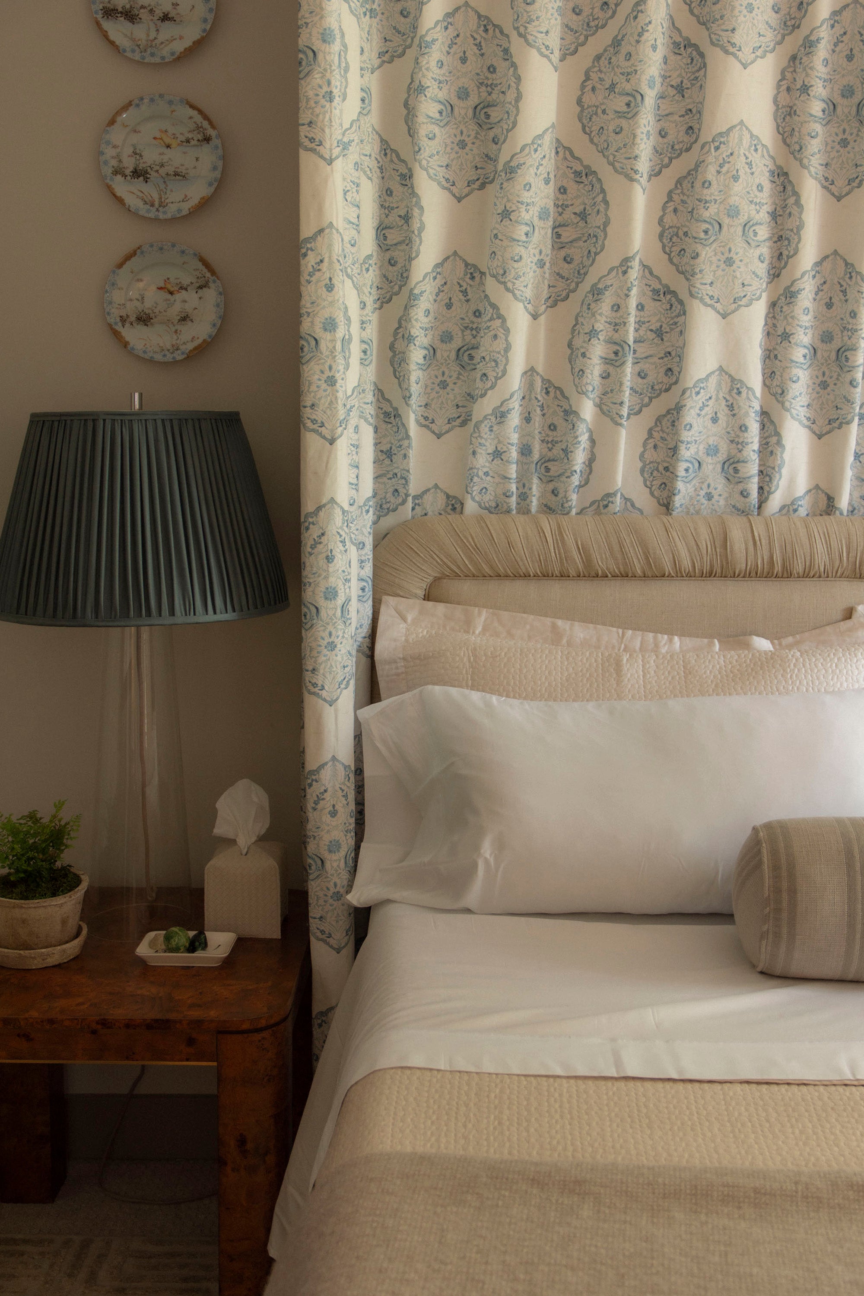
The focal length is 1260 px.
(1) In the real world, how wide is the tissue box cover @ (246, 889)? Give it in metres.
Solution: 0.12
(2) Tell me the width of the blue and white plate @ (161, 156) in the real world. Give it in metres.
Solution: 0.19
(3) Measure the width of the white tissue @ (243, 814) from the image. Give it in metres.
Solution: 0.08
(4) Do you know how wide the clear glass lamp base @ (139, 795) is? Give it in metres.
Solution: 0.12
